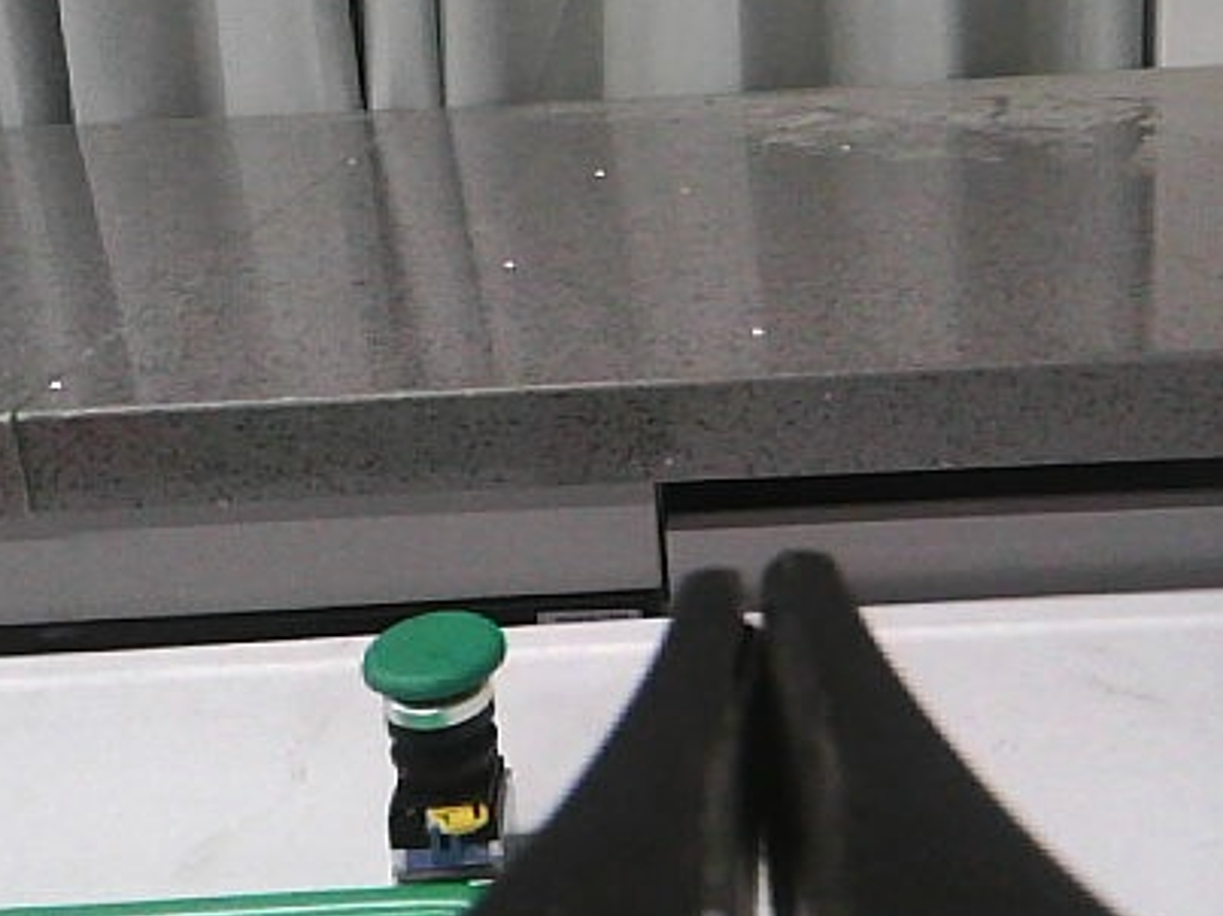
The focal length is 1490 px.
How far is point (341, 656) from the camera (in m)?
0.551
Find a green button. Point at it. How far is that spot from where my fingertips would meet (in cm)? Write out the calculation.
Where the fingertips would meet: pixel (781, 678), depth: about 11.7 cm
Green button: pixel (438, 653), depth: about 40.3 cm
Forward = object depth - fingertip depth = 40.3 - 11.7 = 28.6 cm
Right of the fingertips: about -8.5 cm
Down from the fingertips: about 7.2 cm
Straight-line distance = sqrt(forward^2 + right^2 + down^2) = sqrt(28.6^2 + (-8.5)^2 + 7.2^2) = 30.7 cm
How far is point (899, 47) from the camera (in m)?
1.137
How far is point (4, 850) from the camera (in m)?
0.453
